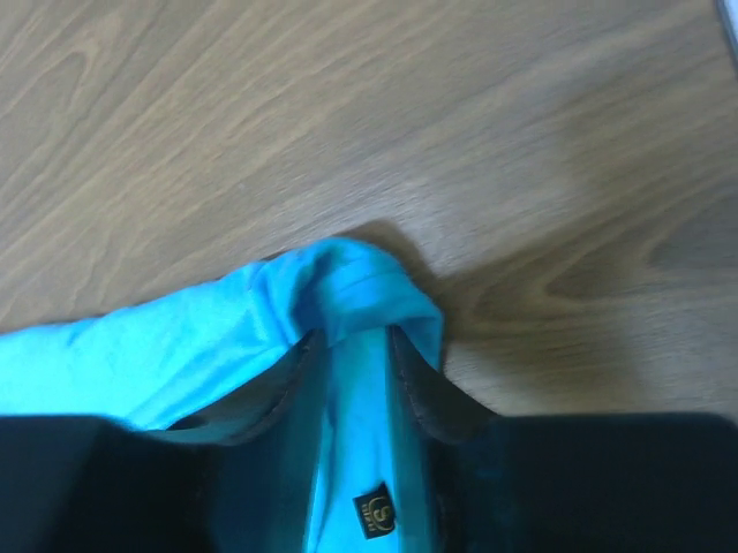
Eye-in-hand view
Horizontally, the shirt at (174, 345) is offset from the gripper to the left.
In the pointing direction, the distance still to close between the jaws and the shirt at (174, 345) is 2.4cm.
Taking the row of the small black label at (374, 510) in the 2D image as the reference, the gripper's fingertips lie above it.
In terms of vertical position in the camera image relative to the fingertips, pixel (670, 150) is further up.
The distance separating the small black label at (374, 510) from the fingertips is 7.6cm.
